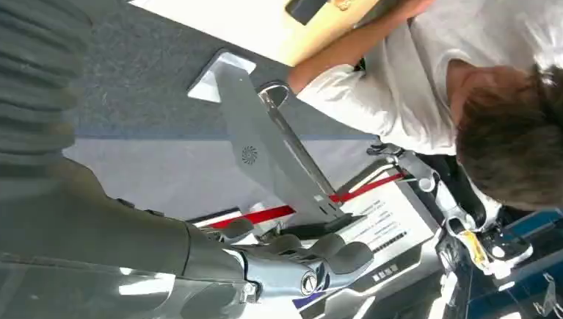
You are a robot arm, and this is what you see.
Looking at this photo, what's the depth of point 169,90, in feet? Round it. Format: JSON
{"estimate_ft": 5}
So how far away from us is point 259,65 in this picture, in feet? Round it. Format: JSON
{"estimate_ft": 6}
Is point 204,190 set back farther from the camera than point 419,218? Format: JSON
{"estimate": false}
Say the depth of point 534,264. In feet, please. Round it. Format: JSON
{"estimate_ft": 11}
